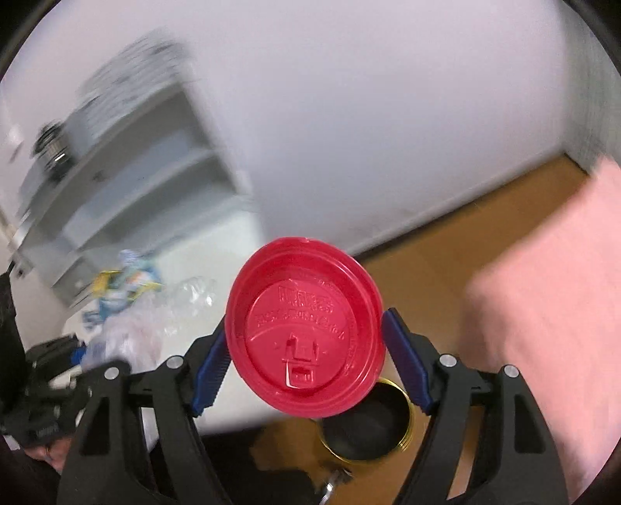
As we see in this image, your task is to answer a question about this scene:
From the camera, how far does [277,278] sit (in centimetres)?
10.7

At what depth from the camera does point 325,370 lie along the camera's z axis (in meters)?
0.095

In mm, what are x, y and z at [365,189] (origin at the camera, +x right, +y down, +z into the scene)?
(199, -243, 861)

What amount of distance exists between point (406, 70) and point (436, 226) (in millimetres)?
825

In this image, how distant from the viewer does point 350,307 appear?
0.113 m

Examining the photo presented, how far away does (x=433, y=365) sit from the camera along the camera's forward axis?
0.068 meters

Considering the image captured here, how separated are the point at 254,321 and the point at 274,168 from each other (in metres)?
0.676

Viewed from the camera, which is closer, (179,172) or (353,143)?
(179,172)

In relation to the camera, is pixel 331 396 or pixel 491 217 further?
pixel 491 217

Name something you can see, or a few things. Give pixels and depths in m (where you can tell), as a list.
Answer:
- pink bed (543,310)
- round red cup lid (306,326): 0.098 m
- wooden floor (446,248): 1.048 m

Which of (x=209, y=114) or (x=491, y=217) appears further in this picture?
(x=491, y=217)

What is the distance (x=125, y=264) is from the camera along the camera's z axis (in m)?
0.443

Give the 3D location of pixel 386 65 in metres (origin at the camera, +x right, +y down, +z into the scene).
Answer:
(0.233, -0.592, 0.544)

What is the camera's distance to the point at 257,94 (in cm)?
52.6

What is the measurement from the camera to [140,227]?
0.595 metres

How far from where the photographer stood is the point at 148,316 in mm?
340

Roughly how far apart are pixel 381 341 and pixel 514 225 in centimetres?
142.9

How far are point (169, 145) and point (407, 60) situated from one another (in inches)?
30.28
